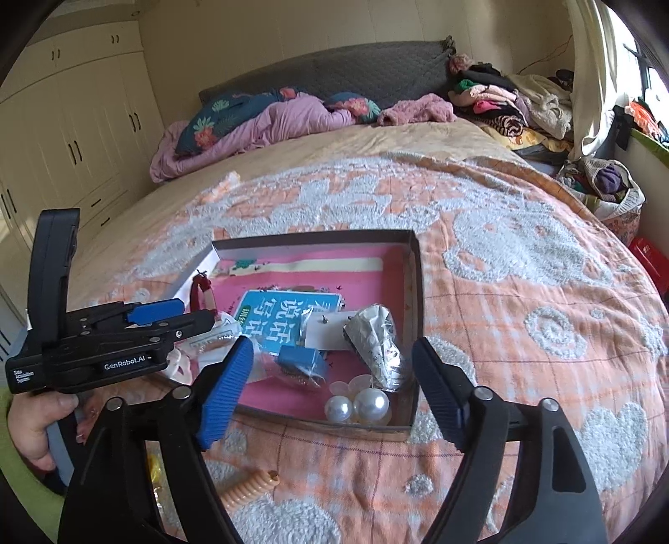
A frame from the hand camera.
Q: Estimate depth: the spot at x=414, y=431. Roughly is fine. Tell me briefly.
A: In camera coordinates, the spot at x=414, y=431 has a depth of 6 in.
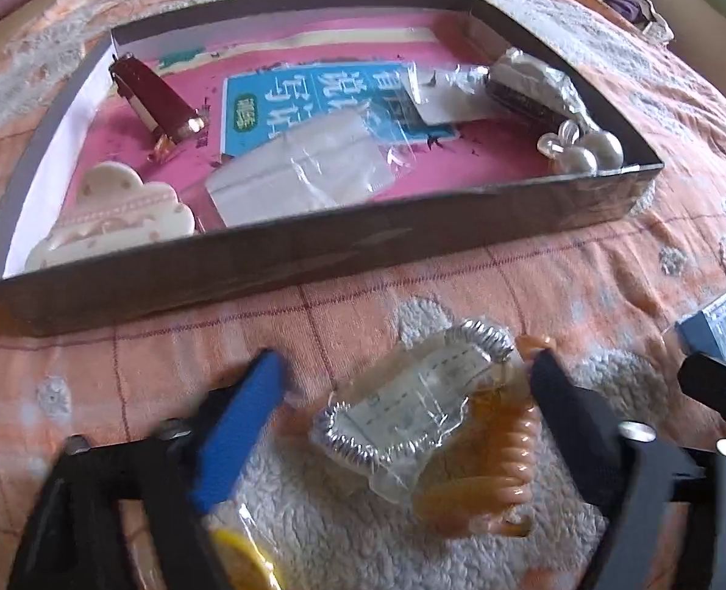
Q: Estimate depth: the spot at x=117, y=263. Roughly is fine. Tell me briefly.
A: In camera coordinates, the spot at x=117, y=263 has a depth of 4 in.
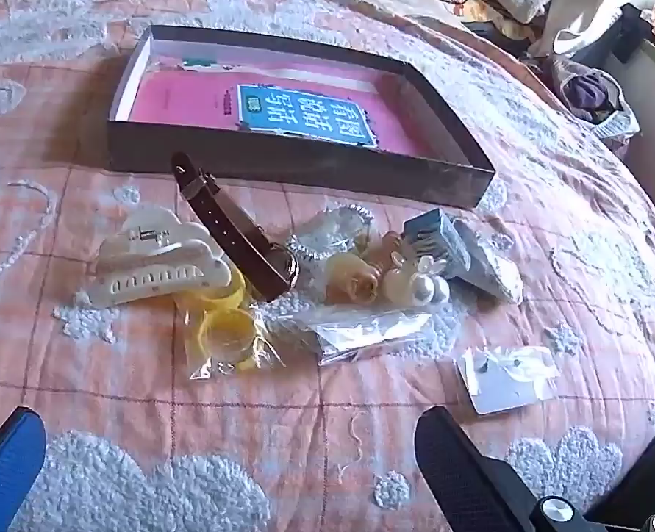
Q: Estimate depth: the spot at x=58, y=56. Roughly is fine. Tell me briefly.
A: In camera coordinates, the spot at x=58, y=56 has a depth of 15 in.
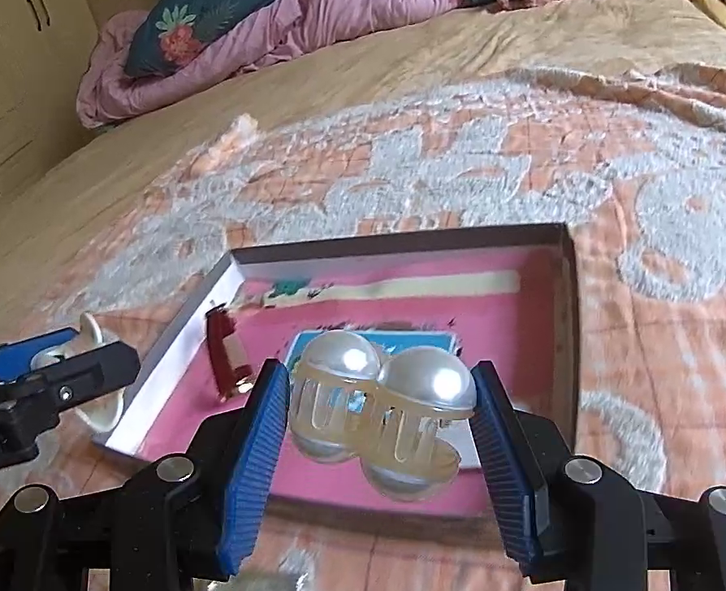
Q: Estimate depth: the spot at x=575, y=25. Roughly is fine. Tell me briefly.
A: In camera coordinates, the spot at x=575, y=25 has a depth of 35 in.
